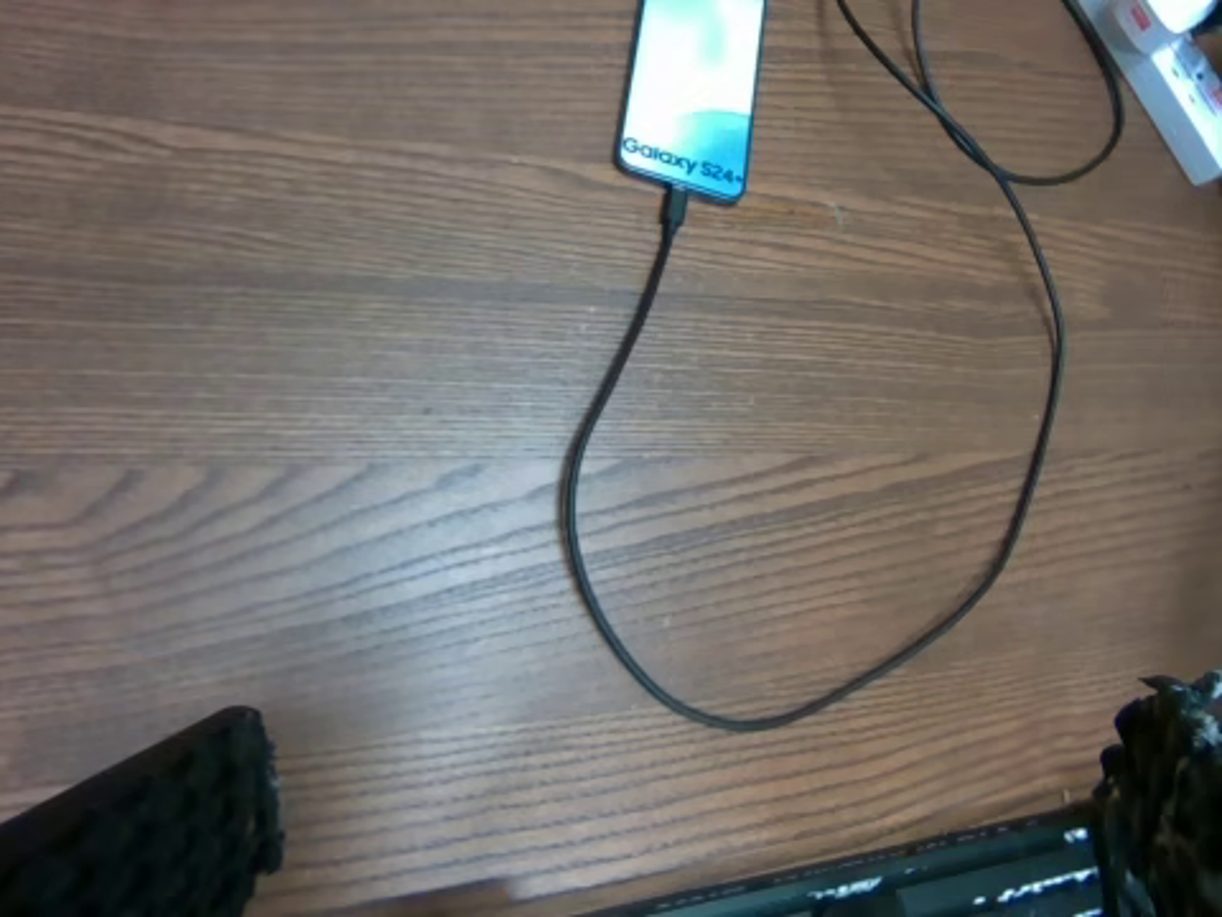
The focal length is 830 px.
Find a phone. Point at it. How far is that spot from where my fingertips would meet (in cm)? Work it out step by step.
Where the fingertips would meet: pixel (665, 753), depth ≈ 9.5 cm
Phone: pixel (698, 49), depth ≈ 47.4 cm
Ahead = object depth - fingertip depth = 47.4 - 9.5 = 37.9 cm
Right of the fingertips ≈ 1.5 cm
Down from the fingertips ≈ -27.0 cm
Straight-line distance = √(ahead² + right² + down²) = √(37.9² + 1.5² + (-27.0)²) = 46.6 cm
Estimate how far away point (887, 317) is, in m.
0.49
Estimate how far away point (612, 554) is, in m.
0.40
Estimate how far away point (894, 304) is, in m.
0.49
